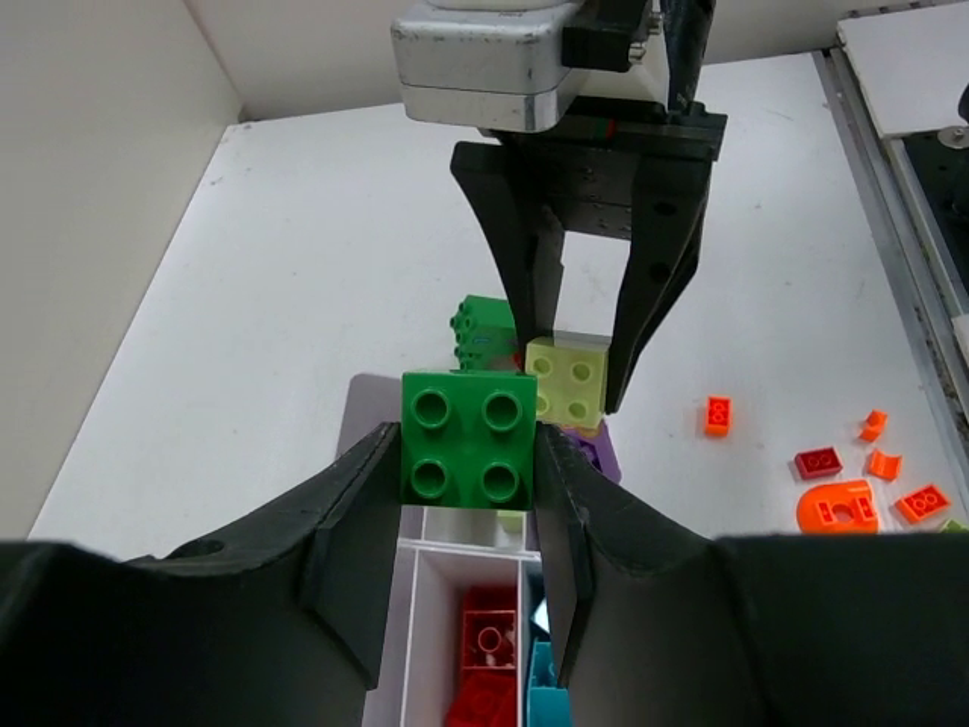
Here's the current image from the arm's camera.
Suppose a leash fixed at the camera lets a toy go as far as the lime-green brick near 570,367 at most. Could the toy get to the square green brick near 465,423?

Yes

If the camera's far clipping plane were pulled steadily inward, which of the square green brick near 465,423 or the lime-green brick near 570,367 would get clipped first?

The lime-green brick

